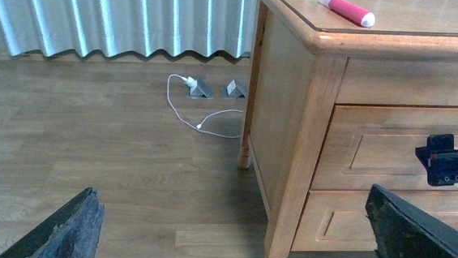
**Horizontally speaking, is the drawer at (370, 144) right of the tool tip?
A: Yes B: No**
A: Yes

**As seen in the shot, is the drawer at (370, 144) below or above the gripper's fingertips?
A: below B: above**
B: above

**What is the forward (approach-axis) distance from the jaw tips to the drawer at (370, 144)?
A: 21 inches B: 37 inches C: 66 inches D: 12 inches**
D: 12 inches

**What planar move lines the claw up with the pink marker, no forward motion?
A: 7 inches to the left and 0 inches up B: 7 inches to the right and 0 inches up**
B: 7 inches to the right and 0 inches up

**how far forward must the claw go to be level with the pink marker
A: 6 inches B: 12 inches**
B: 12 inches

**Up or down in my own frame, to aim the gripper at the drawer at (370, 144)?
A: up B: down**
B: down

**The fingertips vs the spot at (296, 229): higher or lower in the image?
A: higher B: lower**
A: higher

